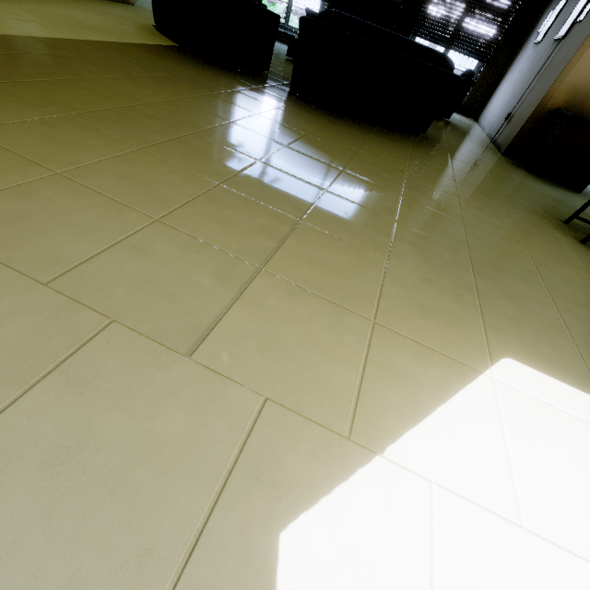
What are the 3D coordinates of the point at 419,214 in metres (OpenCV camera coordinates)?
(0.89, -0.58, 2.11)

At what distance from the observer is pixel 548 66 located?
189 inches

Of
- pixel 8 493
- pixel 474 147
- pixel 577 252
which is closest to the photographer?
pixel 8 493

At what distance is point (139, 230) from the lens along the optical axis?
117 centimetres

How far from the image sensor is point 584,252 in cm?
253

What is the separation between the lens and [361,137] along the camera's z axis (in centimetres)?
322

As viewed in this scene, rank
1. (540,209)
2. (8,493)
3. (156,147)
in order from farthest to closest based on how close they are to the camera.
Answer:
(540,209) → (156,147) → (8,493)

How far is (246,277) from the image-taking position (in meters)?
1.15

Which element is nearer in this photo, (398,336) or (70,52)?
(398,336)

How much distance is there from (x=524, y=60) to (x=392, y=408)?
883 centimetres

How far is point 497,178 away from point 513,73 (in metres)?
5.12

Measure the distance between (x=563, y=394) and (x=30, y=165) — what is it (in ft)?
7.91

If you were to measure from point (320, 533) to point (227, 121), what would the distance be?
267 cm

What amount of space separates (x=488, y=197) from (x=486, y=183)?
53 centimetres

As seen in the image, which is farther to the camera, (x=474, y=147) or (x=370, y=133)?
(x=474, y=147)

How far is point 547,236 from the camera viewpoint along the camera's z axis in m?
2.55

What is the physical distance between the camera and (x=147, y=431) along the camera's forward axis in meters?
0.69

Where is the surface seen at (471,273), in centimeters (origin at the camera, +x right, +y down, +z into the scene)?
(101, -12, 169)

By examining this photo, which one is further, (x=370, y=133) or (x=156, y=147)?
(x=370, y=133)

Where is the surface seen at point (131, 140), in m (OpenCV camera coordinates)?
(-0.94, -0.89, 1.69)

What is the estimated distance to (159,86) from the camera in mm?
2553

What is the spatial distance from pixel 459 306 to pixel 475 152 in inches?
169

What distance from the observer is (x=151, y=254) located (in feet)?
3.59
